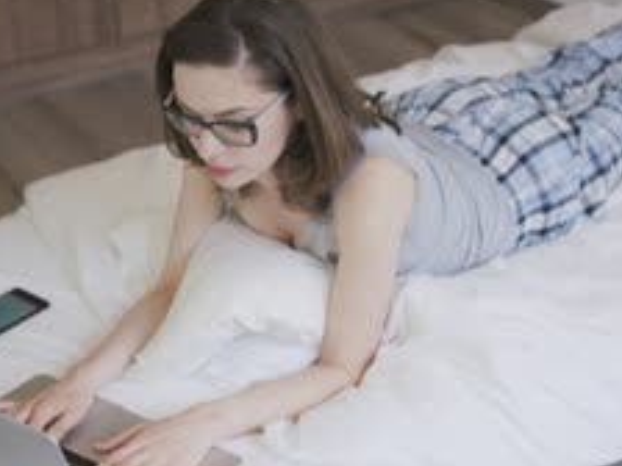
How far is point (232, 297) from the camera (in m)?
1.631
